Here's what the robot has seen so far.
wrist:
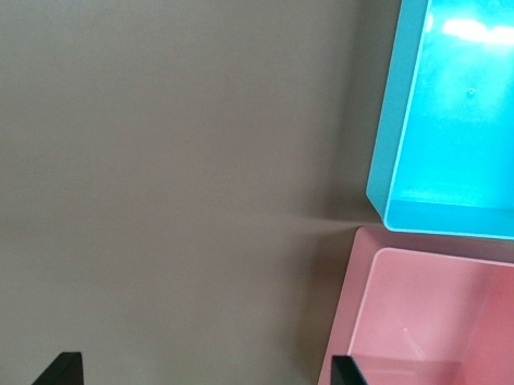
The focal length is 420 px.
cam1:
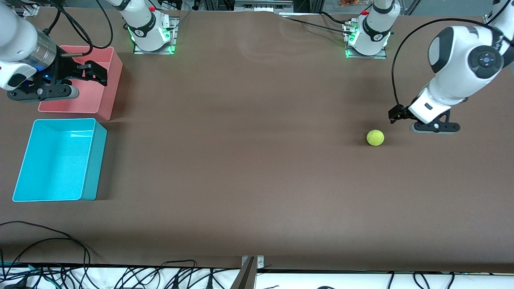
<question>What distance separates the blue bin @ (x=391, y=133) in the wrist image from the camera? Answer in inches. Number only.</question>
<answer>19.1</answer>
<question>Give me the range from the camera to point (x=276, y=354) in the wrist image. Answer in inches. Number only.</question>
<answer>24.1</answer>
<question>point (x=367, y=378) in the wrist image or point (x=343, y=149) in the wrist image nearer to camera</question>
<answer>point (x=343, y=149) in the wrist image</answer>
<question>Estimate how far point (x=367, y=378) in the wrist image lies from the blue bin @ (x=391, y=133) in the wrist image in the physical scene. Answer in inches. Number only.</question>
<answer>15.0</answer>
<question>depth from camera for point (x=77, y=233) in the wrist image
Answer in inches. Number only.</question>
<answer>21.2</answer>
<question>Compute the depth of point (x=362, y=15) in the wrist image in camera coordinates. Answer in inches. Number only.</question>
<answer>19.6</answer>
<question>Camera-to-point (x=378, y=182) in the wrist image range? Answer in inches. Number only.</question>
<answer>20.0</answer>
